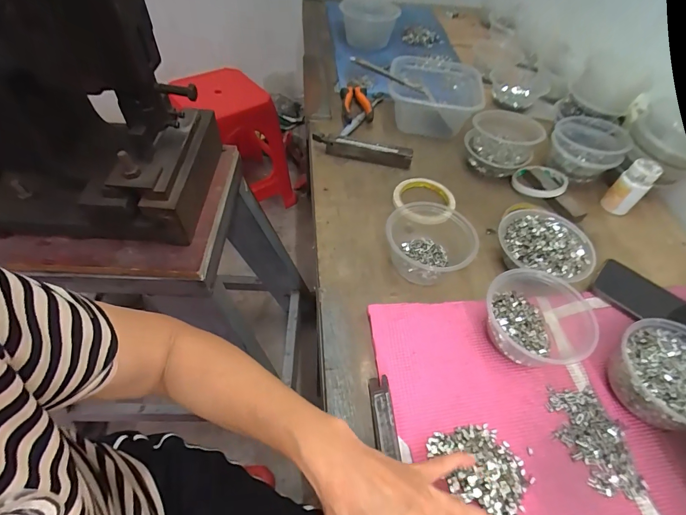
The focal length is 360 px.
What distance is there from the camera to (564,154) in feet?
2.002

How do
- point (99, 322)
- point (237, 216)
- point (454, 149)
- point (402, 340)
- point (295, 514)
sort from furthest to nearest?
1. point (237, 216)
2. point (454, 149)
3. point (295, 514)
4. point (402, 340)
5. point (99, 322)

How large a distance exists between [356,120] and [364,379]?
1.577 ft

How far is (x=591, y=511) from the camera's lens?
319 millimetres

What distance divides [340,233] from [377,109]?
328 millimetres

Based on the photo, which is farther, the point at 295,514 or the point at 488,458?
the point at 295,514

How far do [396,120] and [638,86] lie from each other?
411 millimetres

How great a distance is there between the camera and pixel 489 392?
0.384 meters

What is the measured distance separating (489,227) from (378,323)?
255 millimetres

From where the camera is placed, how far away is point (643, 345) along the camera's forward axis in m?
0.371

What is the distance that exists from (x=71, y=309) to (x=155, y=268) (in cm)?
26.3

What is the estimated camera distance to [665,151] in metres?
0.549

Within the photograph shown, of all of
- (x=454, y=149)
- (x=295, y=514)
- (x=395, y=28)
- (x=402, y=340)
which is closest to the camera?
(x=402, y=340)

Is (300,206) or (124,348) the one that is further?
(300,206)

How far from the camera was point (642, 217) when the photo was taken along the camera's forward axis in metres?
0.583

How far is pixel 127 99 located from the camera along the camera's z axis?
0.466m

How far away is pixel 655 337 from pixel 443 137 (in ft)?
1.503

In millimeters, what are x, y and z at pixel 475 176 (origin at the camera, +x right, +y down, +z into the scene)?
(234, -142, 636)

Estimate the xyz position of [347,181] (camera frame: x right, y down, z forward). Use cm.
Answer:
(0.8, -12.3, 59.0)

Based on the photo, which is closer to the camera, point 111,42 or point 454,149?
point 111,42

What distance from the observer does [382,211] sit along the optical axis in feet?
1.832

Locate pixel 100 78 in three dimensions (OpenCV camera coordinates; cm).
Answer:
(-28.7, -21.2, 44.0)

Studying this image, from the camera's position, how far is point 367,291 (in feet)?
1.538
